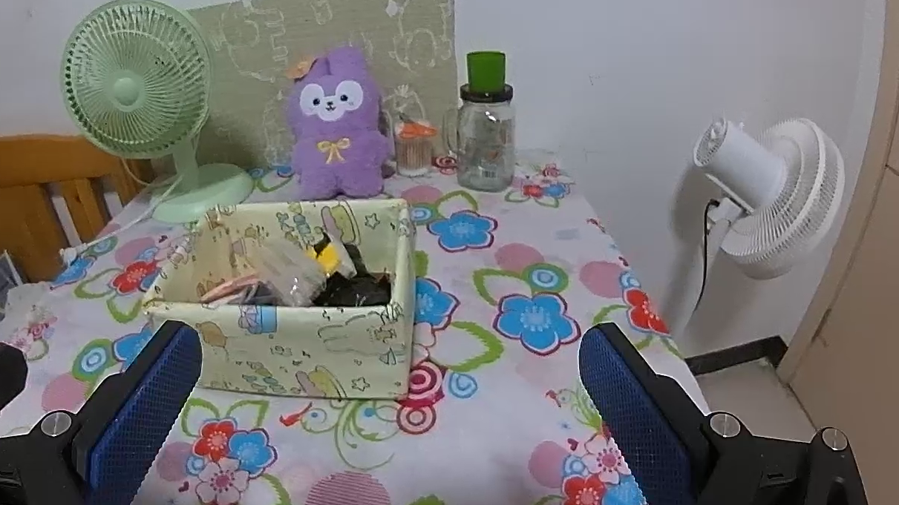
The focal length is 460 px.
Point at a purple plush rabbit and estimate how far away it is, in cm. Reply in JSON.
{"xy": [341, 147], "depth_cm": 61.8}
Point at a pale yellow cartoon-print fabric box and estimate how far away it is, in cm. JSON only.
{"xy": [312, 352], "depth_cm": 30.4}
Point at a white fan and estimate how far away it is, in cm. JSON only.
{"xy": [782, 181], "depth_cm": 52.9}
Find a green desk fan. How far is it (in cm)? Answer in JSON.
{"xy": [134, 61], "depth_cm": 47.3}
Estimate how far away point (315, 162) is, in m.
0.623
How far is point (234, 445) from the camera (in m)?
0.295
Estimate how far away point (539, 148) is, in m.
0.748
